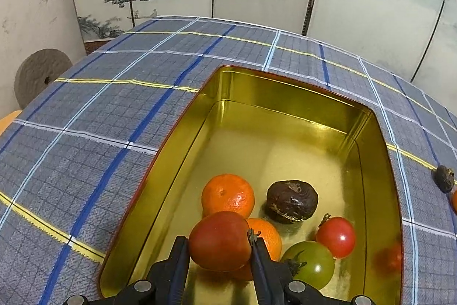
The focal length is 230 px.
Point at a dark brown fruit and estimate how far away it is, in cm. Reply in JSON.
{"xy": [292, 200], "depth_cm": 15.1}
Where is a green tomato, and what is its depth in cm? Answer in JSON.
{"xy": [313, 264], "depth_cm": 12.1}
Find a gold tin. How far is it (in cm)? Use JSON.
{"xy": [291, 89], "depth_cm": 21.5}
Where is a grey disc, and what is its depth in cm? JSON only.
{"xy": [39, 72], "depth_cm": 94.5}
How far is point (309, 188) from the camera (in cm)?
16.1
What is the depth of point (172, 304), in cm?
7.1
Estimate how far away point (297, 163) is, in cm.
20.7
